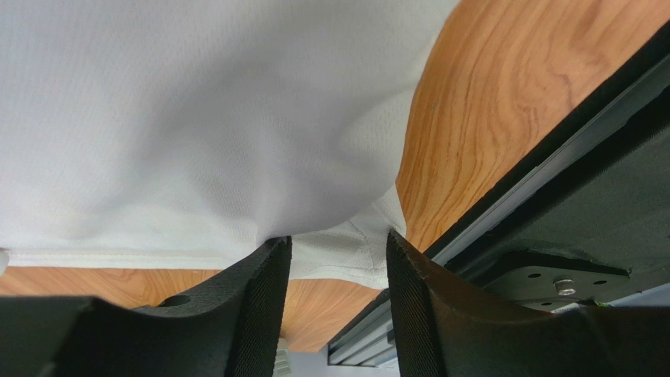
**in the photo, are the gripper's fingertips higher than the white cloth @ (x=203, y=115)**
no

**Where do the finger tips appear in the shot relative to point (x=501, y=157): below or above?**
below

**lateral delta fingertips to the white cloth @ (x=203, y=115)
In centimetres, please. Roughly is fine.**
left 4 centimetres

